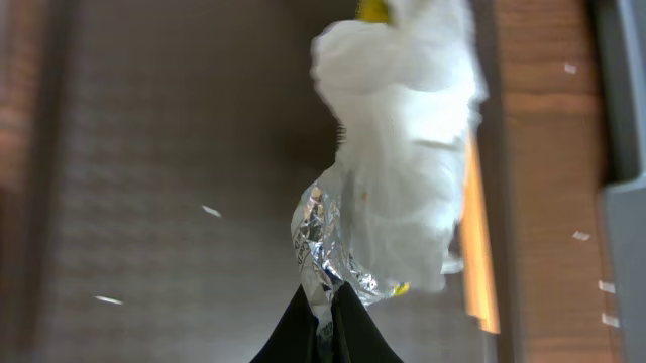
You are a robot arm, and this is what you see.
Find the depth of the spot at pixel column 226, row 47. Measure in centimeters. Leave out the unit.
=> 23
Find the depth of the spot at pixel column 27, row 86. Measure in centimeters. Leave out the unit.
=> 21
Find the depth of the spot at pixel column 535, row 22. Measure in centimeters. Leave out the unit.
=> 26
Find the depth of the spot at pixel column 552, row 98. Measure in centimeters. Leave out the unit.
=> 25
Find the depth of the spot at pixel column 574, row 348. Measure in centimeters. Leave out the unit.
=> 22
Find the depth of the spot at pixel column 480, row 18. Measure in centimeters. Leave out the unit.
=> 25
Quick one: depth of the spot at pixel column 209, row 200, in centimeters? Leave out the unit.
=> 21
